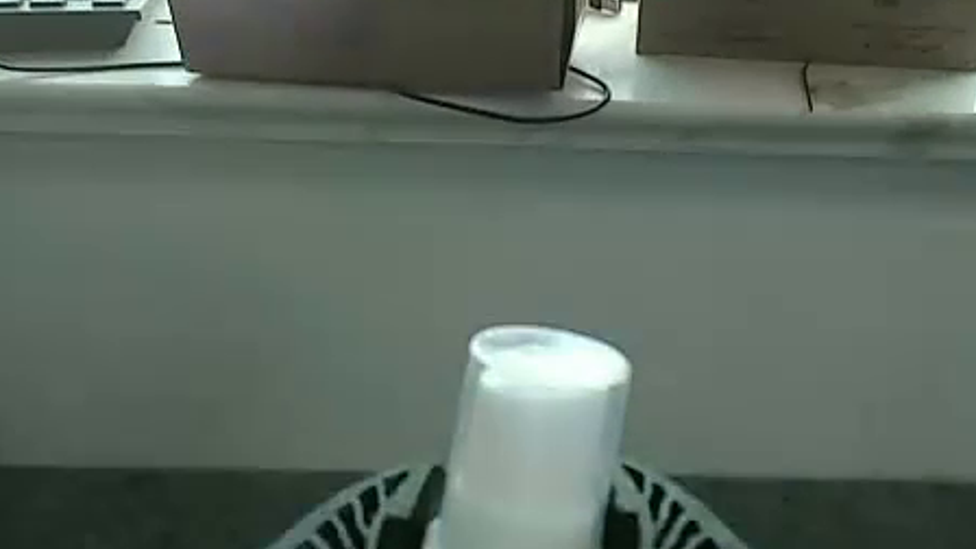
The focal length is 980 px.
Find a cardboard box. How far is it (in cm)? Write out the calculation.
Position in the image: (399, 5)
Edge pixels: (171, 6), (582, 6)
Size in pixels = 582 - 171 = 411 px
Actual size ~ 18.3 cm
Depth = focal length * actual size / size in pixels = 980 * 18.3 / 411 = 43.6 cm
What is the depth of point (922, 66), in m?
0.511
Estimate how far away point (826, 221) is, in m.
0.524
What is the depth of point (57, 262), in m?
0.541
